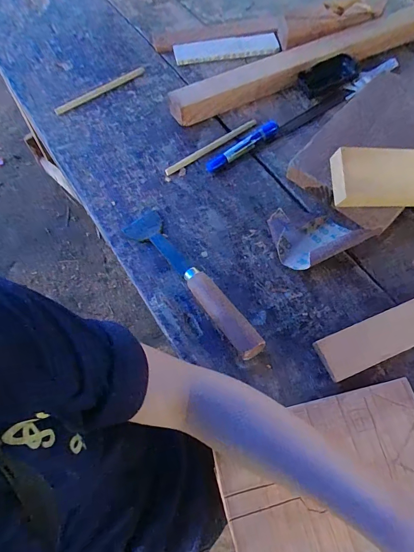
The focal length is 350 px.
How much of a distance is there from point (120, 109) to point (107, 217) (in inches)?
8.92

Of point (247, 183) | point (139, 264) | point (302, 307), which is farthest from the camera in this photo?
point (247, 183)

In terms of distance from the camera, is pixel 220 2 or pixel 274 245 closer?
pixel 274 245

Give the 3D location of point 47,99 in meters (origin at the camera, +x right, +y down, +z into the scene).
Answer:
(-0.294, -0.324, 0.686)

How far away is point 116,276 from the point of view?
1338mm

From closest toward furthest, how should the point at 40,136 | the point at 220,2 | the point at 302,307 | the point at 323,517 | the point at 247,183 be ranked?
the point at 323,517 → the point at 302,307 → the point at 247,183 → the point at 40,136 → the point at 220,2

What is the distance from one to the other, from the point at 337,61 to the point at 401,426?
0.601 m

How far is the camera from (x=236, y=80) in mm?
627

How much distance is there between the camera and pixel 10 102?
172.0 cm

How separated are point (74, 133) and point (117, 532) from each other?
1.991 feet

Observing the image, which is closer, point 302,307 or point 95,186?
point 302,307

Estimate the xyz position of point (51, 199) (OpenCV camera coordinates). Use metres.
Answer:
(-0.636, -0.309, 1.489)

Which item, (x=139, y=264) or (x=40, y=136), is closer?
(x=139, y=264)

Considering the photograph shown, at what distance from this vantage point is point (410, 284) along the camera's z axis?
0.459m

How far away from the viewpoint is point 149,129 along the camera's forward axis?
623 mm

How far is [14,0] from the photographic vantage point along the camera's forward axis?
2.824ft

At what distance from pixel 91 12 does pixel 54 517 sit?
0.903 m

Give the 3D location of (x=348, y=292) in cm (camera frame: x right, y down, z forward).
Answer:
(18.8, 2.3, 45.8)

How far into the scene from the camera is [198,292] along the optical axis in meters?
0.448

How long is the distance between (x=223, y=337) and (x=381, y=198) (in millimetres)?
265

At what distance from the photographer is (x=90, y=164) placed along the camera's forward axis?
1.931 feet

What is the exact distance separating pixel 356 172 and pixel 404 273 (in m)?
0.152

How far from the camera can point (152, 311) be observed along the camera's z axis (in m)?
0.463
